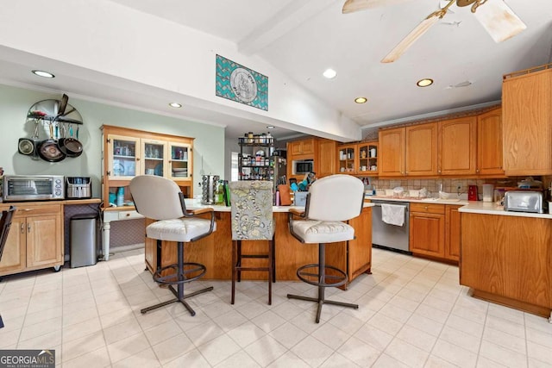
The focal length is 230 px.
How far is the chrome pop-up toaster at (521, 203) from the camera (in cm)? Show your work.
Edges: (503, 200), (543, 203)
True span ≈ 35.1 cm
Span in pixels = √((543 - 503)² + (203 - 200)²) = 40 px
Distance = focal length · true span / span in pixels = 230 · 35.1 / 40 = 201.8 cm
